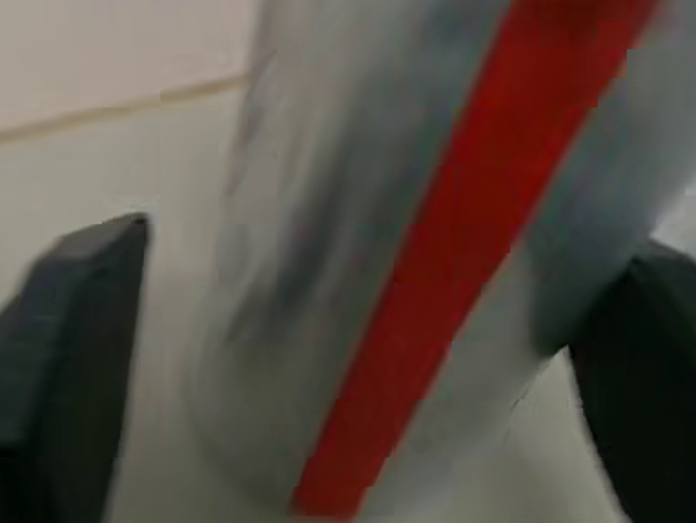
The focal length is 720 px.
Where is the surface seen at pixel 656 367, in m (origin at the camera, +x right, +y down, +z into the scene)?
(0.031, 0.011, 0.077)

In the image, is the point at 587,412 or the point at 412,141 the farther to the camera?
the point at 587,412

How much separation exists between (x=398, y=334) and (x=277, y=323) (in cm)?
1.5

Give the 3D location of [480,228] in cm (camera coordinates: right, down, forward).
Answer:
(1.2, -0.3, 6.5)

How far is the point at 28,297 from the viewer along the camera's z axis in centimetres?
7.0

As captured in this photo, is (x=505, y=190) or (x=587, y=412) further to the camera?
(x=587, y=412)

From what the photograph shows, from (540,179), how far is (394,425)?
0.128 ft

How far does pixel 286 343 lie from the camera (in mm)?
84

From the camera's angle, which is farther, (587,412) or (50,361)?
(587,412)

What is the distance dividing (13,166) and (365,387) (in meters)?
0.12

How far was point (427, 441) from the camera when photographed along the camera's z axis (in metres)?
0.10

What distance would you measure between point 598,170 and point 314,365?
37mm

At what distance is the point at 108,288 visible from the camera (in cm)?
7.8

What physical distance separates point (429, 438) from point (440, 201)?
0.04 m

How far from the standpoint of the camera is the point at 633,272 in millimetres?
82

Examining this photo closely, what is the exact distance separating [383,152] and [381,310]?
0.70 inches

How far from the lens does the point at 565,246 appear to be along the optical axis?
0.233 feet

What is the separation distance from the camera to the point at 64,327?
0.07 m

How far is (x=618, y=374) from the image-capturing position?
0.08m

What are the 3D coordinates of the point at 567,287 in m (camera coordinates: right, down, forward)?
(0.022, 0.002, 0.077)

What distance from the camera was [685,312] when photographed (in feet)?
0.25
